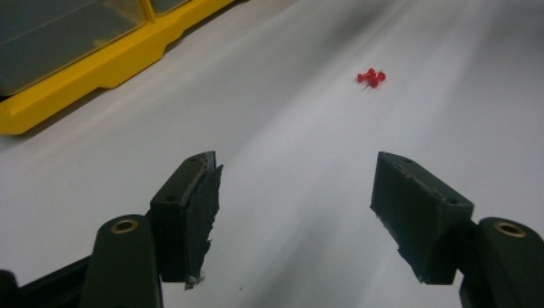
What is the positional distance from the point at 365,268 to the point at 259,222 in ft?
0.205

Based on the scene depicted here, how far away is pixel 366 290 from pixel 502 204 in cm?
10.3

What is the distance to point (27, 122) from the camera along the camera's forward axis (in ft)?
0.614

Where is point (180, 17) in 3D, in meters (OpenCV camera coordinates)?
(-0.081, -0.120, 0.243)

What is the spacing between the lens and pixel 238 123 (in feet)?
0.670

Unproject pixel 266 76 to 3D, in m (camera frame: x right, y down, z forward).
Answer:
(-0.005, -0.065, 0.232)

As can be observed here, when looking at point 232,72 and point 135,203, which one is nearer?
point 135,203

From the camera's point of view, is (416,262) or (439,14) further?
(439,14)

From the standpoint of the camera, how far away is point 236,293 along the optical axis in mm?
142

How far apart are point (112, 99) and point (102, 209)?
0.096 meters

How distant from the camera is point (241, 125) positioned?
0.667ft

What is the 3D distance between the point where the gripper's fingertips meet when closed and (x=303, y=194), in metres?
0.062

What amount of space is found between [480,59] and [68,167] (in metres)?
0.337

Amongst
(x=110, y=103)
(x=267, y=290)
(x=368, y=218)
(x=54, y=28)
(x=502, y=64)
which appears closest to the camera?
(x=267, y=290)

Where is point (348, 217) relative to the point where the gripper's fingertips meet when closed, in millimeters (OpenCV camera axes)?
(35, 30, 51)

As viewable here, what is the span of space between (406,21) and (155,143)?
0.262 metres

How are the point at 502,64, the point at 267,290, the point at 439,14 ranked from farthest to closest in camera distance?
the point at 439,14 → the point at 502,64 → the point at 267,290

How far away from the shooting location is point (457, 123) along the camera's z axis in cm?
20.3

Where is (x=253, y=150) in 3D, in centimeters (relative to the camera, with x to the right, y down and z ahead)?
(-1.3, -0.2, 19.1)

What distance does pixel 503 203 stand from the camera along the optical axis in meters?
0.168

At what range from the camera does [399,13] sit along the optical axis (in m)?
0.284

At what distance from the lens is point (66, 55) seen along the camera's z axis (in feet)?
0.652

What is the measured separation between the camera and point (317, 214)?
16.5cm

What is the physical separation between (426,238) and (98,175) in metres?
0.188

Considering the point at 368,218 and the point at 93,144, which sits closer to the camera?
the point at 368,218

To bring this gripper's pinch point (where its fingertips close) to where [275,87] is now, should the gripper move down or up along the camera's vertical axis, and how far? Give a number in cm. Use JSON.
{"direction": "up", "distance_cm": 6.1}

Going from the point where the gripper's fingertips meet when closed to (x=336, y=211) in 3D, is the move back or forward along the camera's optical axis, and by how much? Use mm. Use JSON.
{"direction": "forward", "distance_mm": 53}
